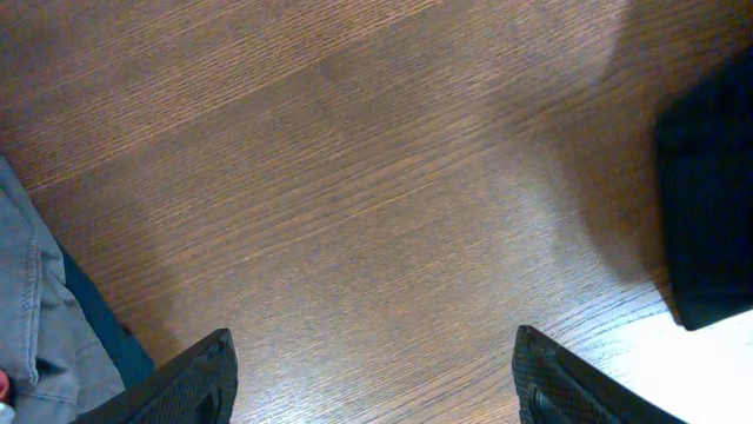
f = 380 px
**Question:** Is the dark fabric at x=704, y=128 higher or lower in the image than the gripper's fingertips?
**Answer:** higher

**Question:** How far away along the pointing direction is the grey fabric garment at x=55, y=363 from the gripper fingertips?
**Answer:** around 7.8 cm

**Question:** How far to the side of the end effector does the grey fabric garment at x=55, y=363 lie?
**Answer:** left: 17.5 cm

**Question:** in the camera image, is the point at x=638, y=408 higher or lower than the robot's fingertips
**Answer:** lower

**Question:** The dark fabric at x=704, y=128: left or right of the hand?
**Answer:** right

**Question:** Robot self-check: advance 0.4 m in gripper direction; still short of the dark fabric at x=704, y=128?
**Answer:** nope

